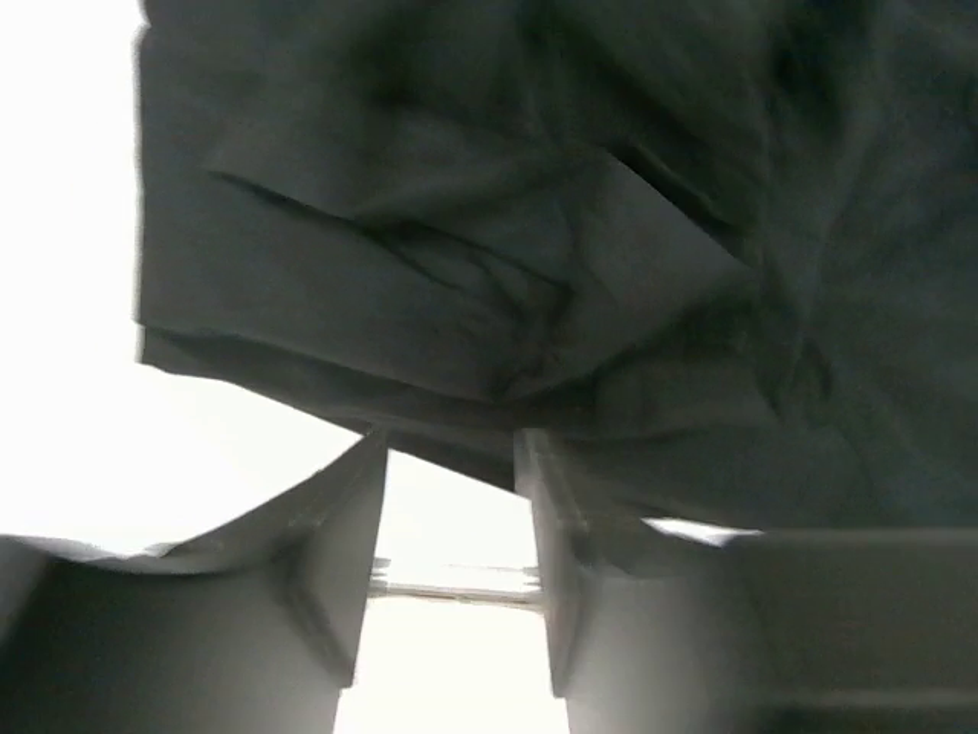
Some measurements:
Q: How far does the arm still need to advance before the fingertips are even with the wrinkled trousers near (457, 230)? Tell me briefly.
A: The approach depth from the fingertips to the wrinkled trousers near (457, 230) is about 13.3cm.
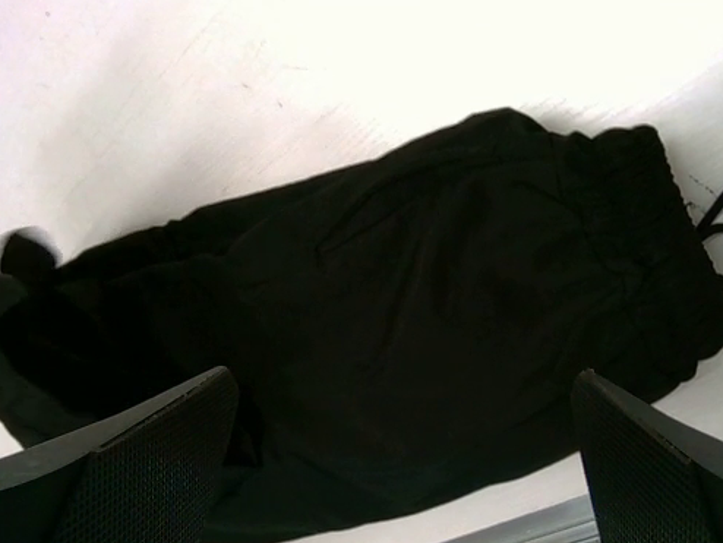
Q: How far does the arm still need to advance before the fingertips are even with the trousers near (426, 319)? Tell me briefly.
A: The approach depth from the fingertips to the trousers near (426, 319) is about 10.9cm.
